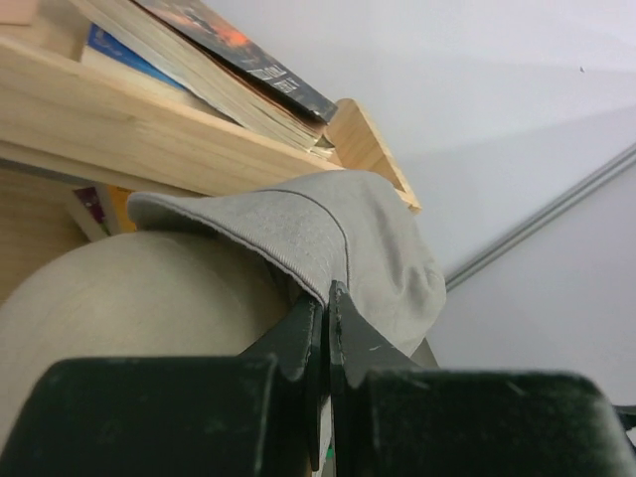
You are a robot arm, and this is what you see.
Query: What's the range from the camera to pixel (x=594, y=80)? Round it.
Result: Approximately 70 centimetres.
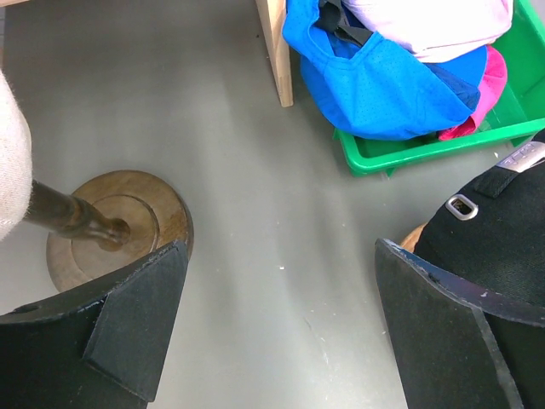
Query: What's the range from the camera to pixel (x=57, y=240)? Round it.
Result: Approximately 35 centimetres.
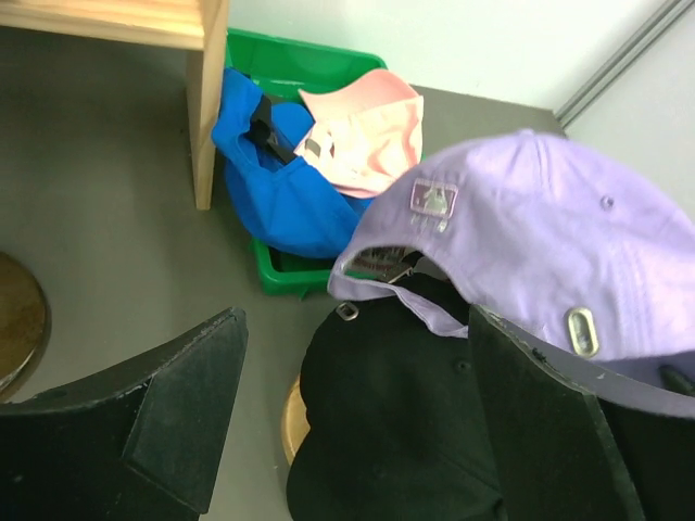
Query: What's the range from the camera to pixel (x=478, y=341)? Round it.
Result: Approximately 14 centimetres.
